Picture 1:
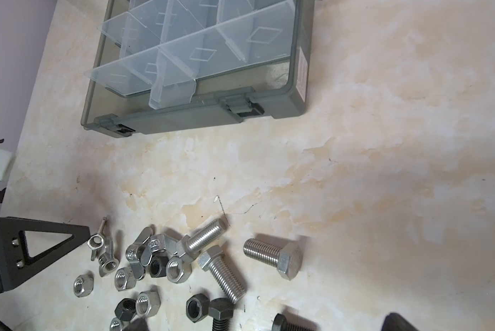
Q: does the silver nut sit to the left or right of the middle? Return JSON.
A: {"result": "left"}
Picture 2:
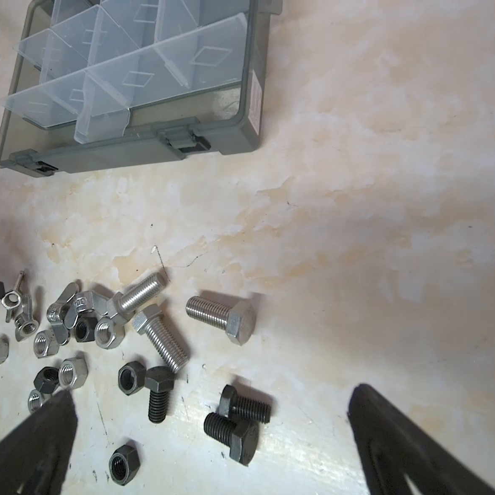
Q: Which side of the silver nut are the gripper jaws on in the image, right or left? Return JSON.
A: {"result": "right"}
